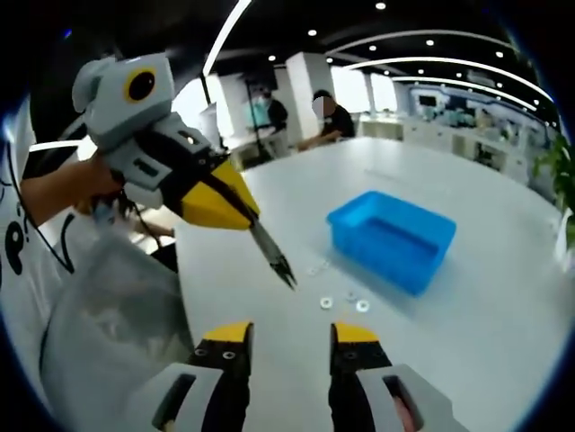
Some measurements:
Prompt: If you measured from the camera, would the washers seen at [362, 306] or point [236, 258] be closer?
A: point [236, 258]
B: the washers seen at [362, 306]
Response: B

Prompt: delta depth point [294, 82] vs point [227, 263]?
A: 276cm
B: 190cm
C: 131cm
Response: A

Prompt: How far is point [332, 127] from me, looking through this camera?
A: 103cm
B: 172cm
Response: B

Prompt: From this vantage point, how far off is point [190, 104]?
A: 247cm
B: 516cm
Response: A

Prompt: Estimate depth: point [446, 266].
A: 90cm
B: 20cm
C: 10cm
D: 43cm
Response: B

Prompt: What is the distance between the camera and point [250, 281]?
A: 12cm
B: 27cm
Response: B

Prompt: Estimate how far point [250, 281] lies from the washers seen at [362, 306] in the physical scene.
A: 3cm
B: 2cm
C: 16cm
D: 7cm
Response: C

